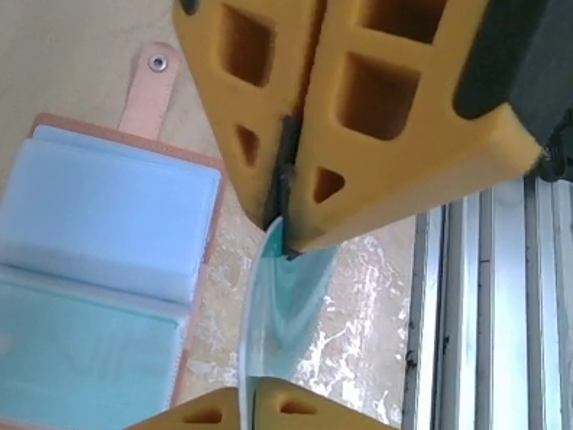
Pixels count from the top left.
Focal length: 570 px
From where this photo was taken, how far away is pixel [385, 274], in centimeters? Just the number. 30.8
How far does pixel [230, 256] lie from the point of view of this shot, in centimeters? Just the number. 28.7
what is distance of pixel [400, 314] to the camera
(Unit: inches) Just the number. 11.9
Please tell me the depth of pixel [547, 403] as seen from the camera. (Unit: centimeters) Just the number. 30.5
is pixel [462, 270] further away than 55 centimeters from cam no
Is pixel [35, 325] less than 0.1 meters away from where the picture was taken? no
